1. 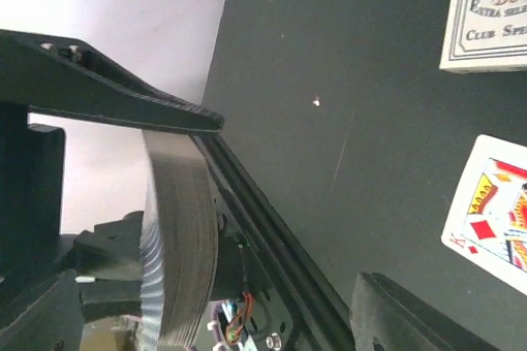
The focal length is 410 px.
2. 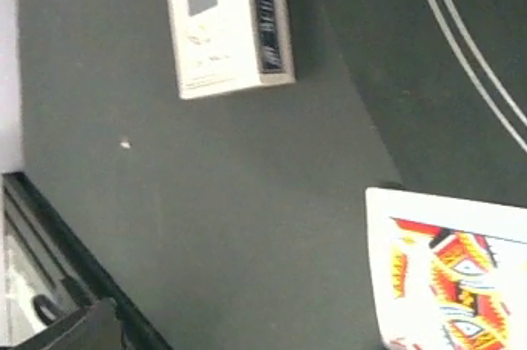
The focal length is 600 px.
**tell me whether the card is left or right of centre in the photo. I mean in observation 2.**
right

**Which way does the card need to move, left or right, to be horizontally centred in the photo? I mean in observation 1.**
left

